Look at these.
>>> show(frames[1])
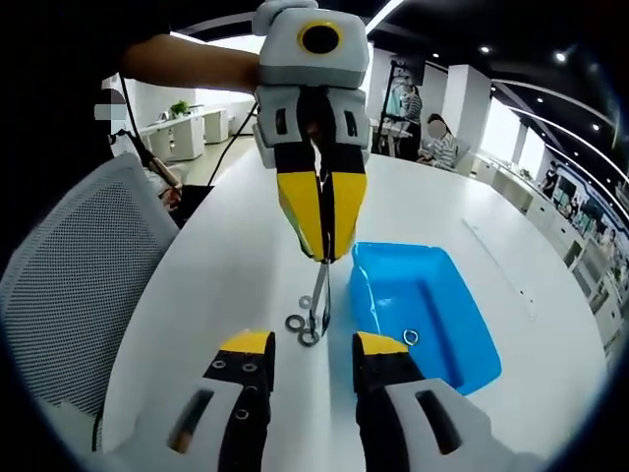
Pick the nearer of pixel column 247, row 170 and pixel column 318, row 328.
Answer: pixel column 318, row 328
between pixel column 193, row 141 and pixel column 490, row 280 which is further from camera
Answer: pixel column 193, row 141
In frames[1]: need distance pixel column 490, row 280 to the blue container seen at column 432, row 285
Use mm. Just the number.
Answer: 157
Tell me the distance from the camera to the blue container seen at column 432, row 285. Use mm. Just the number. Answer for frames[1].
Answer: 226
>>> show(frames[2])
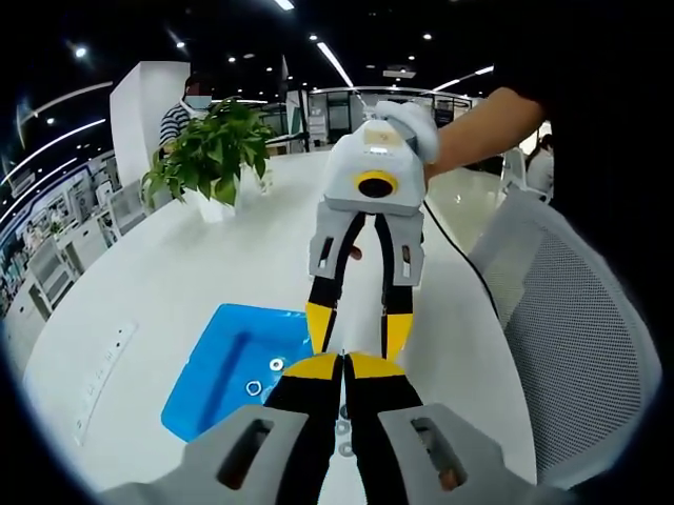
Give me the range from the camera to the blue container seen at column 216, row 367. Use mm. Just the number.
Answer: 201
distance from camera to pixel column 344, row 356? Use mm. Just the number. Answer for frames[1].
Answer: 167
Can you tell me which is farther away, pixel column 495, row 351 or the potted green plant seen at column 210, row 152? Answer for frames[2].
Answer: potted green plant seen at column 210, row 152
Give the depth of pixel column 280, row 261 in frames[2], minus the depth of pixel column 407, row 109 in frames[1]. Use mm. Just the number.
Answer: -1148
